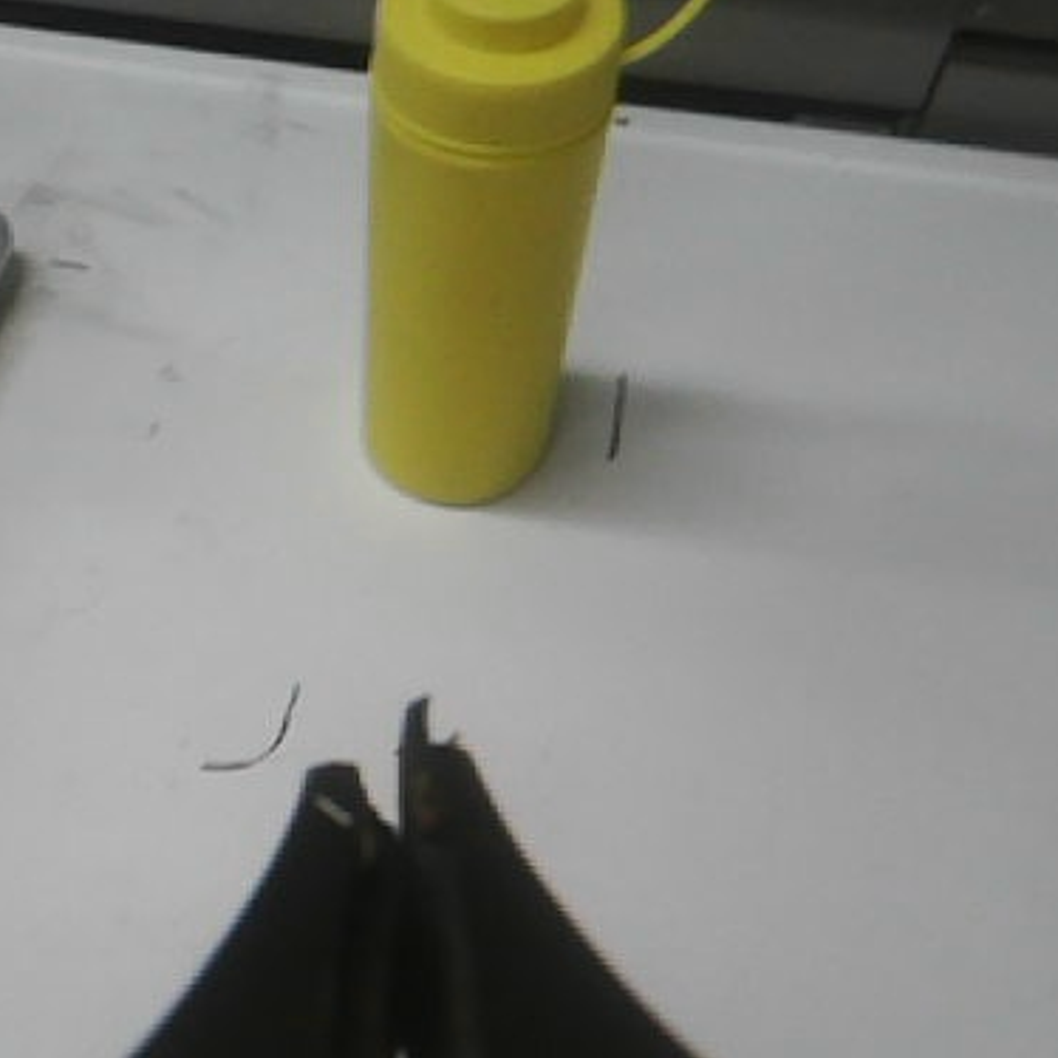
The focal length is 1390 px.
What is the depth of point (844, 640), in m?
0.423
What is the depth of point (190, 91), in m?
0.577
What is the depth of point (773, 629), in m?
0.426
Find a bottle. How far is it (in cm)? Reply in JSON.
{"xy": [499, 21], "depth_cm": 32.1}
